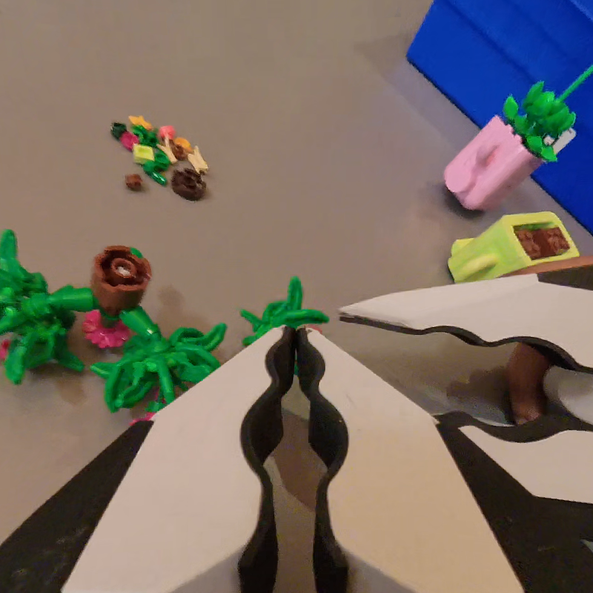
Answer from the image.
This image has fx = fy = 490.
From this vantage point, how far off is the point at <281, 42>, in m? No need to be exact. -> 0.38 m
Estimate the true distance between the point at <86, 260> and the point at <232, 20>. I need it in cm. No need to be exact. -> 24 cm
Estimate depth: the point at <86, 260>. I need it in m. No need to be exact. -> 0.19 m
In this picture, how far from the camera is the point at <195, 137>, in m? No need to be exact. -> 0.27 m
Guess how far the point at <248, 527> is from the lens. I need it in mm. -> 69 mm
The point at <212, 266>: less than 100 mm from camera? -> no
